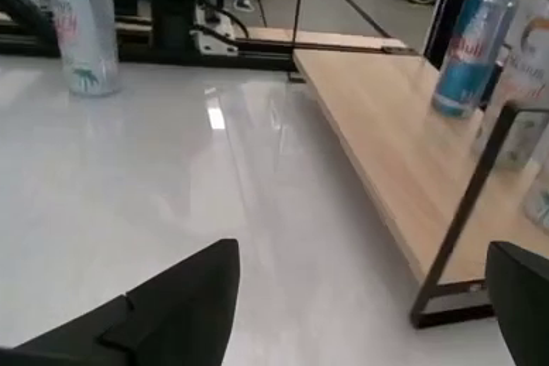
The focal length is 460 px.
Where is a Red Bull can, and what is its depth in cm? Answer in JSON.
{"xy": [491, 2], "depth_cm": 45.2}
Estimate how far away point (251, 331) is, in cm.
30.7
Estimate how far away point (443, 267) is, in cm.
29.9
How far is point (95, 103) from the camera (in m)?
0.507
